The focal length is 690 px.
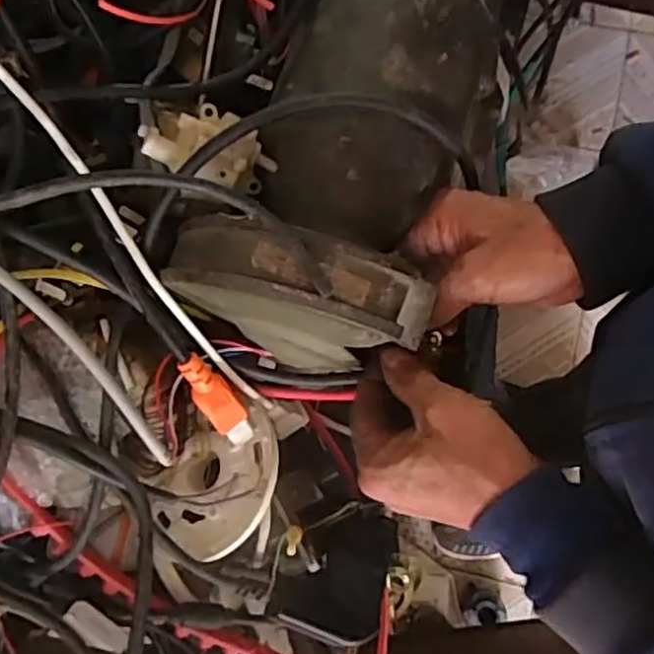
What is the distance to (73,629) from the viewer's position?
0.394m

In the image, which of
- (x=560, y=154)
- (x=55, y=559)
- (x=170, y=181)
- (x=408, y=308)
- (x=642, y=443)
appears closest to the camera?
(x=642, y=443)

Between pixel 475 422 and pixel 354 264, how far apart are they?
101 mm

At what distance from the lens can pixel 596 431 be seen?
32.3cm

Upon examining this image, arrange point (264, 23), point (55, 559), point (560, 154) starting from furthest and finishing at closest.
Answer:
point (560, 154) > point (264, 23) > point (55, 559)

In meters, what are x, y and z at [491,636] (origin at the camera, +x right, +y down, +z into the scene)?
(0.261, 0.490, 1.091)

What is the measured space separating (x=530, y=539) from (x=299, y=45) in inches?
12.13

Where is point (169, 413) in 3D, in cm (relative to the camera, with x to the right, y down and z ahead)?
(-9.2, 5.1, 40.2)

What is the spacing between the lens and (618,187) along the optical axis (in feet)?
1.145

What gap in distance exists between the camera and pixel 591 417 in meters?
0.327

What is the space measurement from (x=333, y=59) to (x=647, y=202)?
0.611 ft

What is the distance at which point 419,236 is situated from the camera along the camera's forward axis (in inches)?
15.91

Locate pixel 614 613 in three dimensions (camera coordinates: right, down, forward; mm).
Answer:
(128, 127, 306)

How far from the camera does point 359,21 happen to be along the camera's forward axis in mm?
395

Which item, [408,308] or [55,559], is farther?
[55,559]

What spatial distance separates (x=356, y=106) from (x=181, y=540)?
0.283 metres

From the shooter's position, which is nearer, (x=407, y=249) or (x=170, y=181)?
(x=170, y=181)

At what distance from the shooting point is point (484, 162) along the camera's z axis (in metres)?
0.596

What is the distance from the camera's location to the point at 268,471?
1.398 feet

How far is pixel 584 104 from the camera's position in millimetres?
1590

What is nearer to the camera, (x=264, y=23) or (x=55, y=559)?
(x=55, y=559)

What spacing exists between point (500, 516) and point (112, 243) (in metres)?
0.254

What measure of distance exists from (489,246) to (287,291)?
0.116 meters
